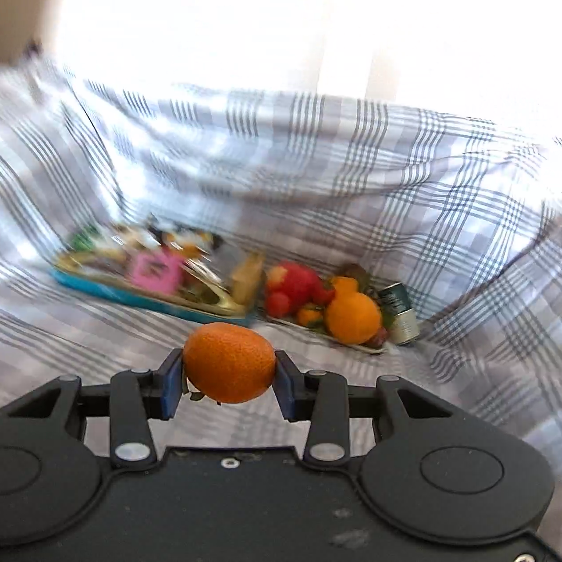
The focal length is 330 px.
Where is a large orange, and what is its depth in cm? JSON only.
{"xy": [229, 362], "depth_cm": 12.2}
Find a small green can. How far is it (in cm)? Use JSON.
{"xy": [395, 300], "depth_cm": 47.6}
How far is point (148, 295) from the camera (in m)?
0.41
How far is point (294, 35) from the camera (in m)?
0.44
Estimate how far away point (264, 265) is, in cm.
57.9
